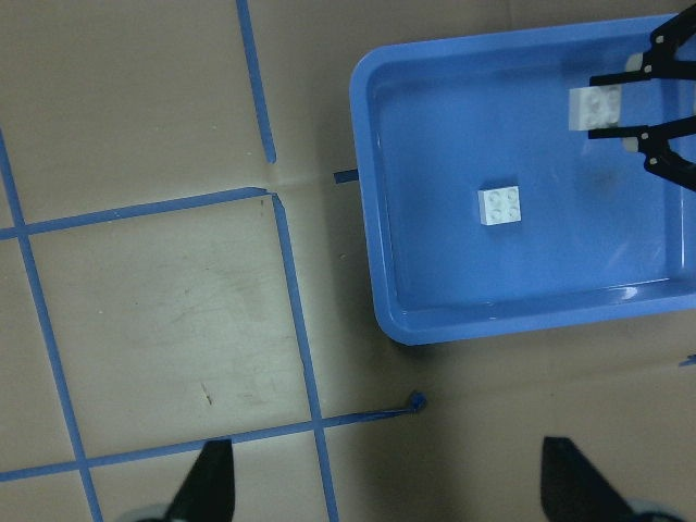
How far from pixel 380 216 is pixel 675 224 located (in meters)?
0.29

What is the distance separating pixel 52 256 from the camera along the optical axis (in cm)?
47.4

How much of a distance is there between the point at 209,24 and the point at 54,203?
21.8cm

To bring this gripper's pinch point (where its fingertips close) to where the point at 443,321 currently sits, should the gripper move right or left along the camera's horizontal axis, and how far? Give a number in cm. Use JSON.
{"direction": "right", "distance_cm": 7.4}

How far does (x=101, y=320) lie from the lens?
48.5 centimetres

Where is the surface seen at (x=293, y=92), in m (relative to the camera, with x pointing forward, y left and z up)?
(0.460, 0.055, 0.153)

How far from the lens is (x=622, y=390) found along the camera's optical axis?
0.52 meters

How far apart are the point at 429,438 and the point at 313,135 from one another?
325 mm

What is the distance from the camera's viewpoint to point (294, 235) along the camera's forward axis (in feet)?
1.57

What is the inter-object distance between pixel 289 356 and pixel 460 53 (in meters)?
0.32

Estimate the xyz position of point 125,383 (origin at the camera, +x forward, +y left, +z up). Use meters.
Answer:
(0.495, 0.224, -0.122)

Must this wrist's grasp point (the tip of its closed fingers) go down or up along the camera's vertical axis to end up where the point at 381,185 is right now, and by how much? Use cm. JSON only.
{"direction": "up", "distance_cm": 12.8}

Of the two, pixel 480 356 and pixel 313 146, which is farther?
pixel 480 356

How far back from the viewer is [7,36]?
0.44m

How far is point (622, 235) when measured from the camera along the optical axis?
0.49m

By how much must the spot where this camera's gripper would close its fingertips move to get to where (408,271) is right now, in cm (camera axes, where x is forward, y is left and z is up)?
(32.8, -4.2, 4.8)

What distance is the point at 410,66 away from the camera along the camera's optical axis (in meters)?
0.44

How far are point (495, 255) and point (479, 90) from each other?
6.11 inches

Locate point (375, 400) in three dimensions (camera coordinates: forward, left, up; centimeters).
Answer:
(50.9, -2.3, -14.2)

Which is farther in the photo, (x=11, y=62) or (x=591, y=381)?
(x=591, y=381)

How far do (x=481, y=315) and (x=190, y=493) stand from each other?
0.40 m

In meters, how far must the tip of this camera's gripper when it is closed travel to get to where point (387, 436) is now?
0.38

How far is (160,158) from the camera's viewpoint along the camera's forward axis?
465mm

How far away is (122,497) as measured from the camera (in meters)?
0.51

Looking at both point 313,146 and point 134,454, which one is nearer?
point 313,146
